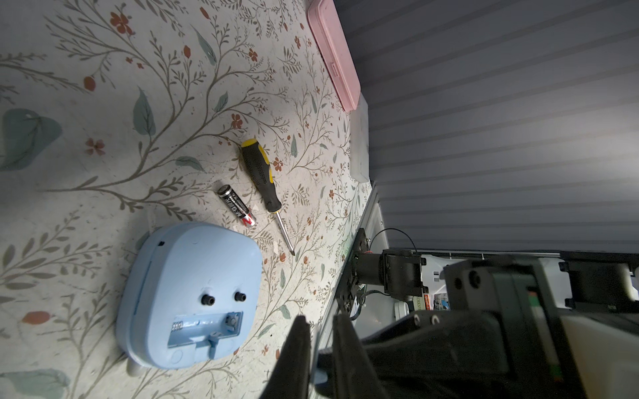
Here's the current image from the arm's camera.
<question>Identify the one closer to the camera: the battery located at (235, 205) or the point at (332, 34).
[a] the battery located at (235, 205)
[b] the point at (332, 34)</question>
<answer>[a] the battery located at (235, 205)</answer>
<question>Taking the point at (169, 366) as the closer one, how much farther is the point at (404, 41)?
[a] 38.2 cm
[b] 72.9 cm</question>
<answer>[a] 38.2 cm</answer>
<question>Checking: how far is the screwdriver located at (264, 187) from the point at (169, 366)?
[a] 109.2 cm
[b] 30.3 cm
[c] 16.0 cm
[d] 57.5 cm</question>
<answer>[c] 16.0 cm</answer>
<question>I need the depth offset of the point at (319, 100) relative to the screwdriver located at (264, 187), please.
[a] 16.7 cm
[b] 8.1 cm</question>
<answer>[a] 16.7 cm</answer>
<question>Next, the distance between the battery located at (235, 205) and the point at (152, 148).
[a] 7.9 cm
[b] 2.5 cm
[c] 4.4 cm</question>
<answer>[a] 7.9 cm</answer>
